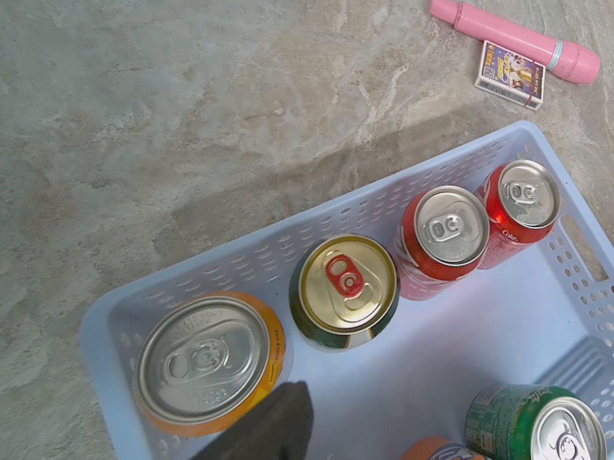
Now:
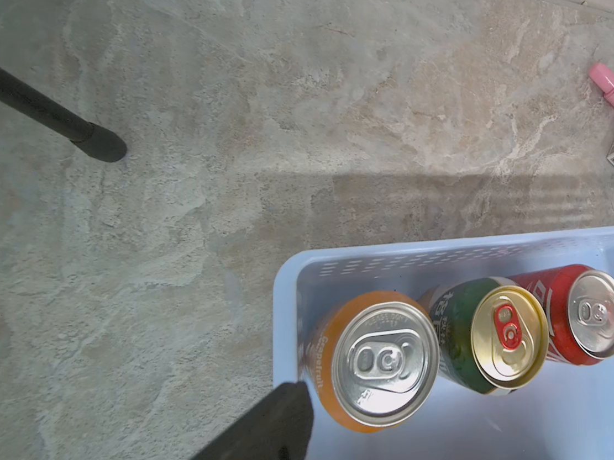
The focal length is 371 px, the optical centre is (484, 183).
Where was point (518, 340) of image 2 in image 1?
[360, 284]
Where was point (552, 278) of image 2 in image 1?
[403, 215]
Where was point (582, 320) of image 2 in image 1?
[437, 238]
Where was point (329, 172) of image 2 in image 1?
[166, 211]
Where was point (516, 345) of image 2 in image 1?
[359, 289]
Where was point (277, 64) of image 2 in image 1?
[67, 127]
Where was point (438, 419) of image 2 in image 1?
[363, 391]
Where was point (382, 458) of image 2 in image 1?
[313, 449]
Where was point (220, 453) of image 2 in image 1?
on the gripper
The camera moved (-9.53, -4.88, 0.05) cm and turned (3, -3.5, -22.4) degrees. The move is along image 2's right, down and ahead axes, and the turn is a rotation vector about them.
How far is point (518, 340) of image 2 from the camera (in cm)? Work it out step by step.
Same point in image 1: (360, 284)
Lens distortion: small, but non-square pixels can throw off triangulation
Depth ≈ 21.5 cm
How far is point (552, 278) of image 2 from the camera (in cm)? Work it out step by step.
Same point in image 1: (403, 215)
Lens distortion: small
With the camera's turn undone = (403, 215) rotated by (-3, 3.5, 22.4) degrees = (416, 205)
Disparity in x = 416 - 552 = -136 px
Pixels from centre = 416 - 484 = -68 px
Depth = (focal length * move right - pixels from centre * move ahead) / disparity = (371 * (-9.53) - (-68) * 0.05) / (-136) = (-3535.63 - (-3.4)) / (-136) = -3532.23 / (-136) = 26.0 cm
